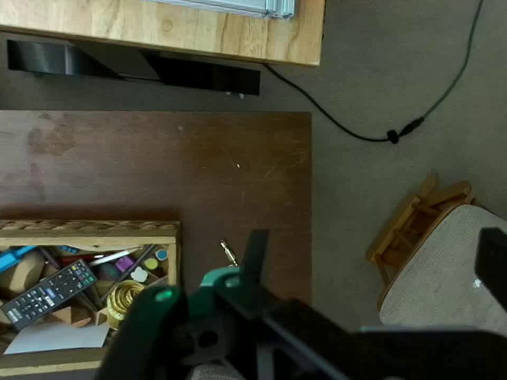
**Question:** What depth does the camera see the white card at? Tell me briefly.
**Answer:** Depth: 24.2 in.

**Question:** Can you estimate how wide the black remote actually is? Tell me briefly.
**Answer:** 2.0 in or so.

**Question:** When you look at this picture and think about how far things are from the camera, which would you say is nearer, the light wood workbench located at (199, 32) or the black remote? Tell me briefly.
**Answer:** Going with the light wood workbench.

